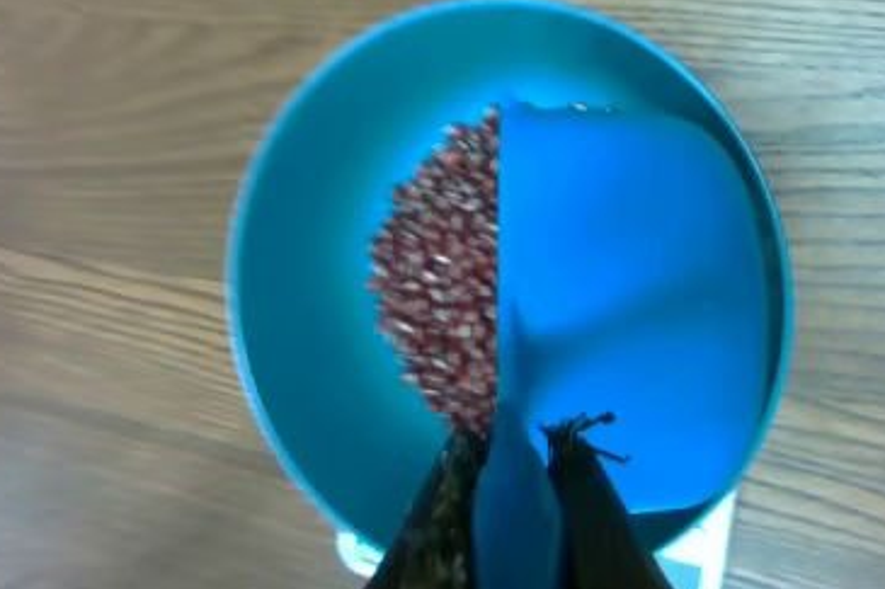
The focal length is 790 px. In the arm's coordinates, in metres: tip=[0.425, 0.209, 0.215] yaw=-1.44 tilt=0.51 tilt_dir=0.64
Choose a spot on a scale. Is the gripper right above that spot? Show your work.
Scale: pixel (697, 565)
Spot straight below the gripper: (690, 284)
Error right in the picture ≈ 0.004 m
Error up in the picture ≈ -0.099 m
Picture right, in the arm's axes = (cos(yaw), sin(yaw)) = (cos(-1.44), sin(-1.44)) = (0.130, -0.991)
Picture up, in the arm's axes = (-sin(yaw), cos(yaw)) = (0.991, 0.130)
Move = error right * picture right + error up * picture up = 0.004 * (0.130, -0.991) + (-0.099) * (0.991, 0.130) = (-0.098, -0.017) m
Goal = tip + move = (0.425, 0.209) + (-0.098, -0.017) = (0.327, 0.192) m
Length of the move = sqrt((-0.098)^2 + (-0.017)^2) = 0.099 m
Lined up (within 0.02 m)? 0.099 >= 0.02, so no
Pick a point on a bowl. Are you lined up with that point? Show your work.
Bowl: pixel (481, 52)
Spot straight below the gripper: (690, 284)
Error right in the picture ≈ -0.061 m
Error up in the picture ≈ 0.080 m
Picture right, in the arm's axes = (cos(yaw), sin(yaw)) = (cos(-1.44), sin(-1.44)) = (0.130, -0.991)
Picture up, in the arm's axes = (-sin(yaw), cos(yaw)) = (0.991, 0.130)
Move = error right * picture right + error up * picture up = -0.061 * (0.130, -0.991) + 0.080 * (0.991, 0.130) = (0.071, 0.071) m
Goal = tip + move = (0.425, 0.209) + (0.071, 0.071) = (0.496, 0.280) m
Length of the move = sqrt(0.071^2 + 0.071^2) = 0.100 m
Lined up (within 0.02 m)? 0.100 >= 0.02, so no
